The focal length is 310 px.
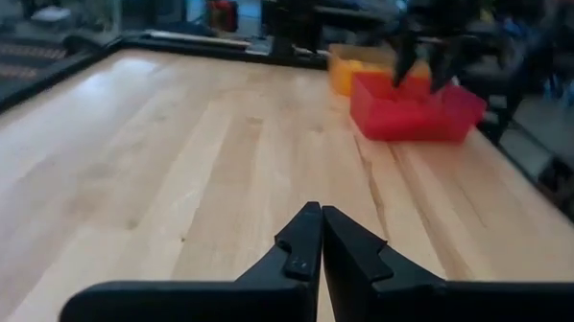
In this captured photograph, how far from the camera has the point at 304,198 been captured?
13.42 inches

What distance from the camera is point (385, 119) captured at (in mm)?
447

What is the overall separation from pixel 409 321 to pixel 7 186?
40.1cm

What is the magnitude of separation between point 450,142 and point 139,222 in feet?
1.464

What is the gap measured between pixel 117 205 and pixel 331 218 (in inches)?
10.99

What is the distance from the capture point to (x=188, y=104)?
513mm

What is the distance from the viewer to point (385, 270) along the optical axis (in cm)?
6.1

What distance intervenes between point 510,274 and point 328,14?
3.545 feet

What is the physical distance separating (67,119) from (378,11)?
111.7 cm

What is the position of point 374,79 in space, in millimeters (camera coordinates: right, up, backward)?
(147, 137, -520)

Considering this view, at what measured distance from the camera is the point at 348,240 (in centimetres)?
7.7

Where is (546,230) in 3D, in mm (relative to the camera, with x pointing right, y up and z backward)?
(286, -77, -330)

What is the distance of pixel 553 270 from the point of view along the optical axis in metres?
0.283

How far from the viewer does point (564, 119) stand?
294.9 cm

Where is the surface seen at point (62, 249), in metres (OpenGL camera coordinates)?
(-0.186, -0.074, -0.257)

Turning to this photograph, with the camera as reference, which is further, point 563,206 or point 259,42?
point 259,42

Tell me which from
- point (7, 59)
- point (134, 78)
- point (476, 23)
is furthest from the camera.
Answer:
point (7, 59)

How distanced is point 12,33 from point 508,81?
15.768 feet

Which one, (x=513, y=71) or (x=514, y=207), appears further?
(x=513, y=71)

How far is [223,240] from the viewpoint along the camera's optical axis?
0.282 m

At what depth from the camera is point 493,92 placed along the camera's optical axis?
2.528ft

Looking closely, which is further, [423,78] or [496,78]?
[496,78]

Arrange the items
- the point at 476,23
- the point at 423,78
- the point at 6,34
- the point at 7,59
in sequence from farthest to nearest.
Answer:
1. the point at 6,34
2. the point at 7,59
3. the point at 423,78
4. the point at 476,23
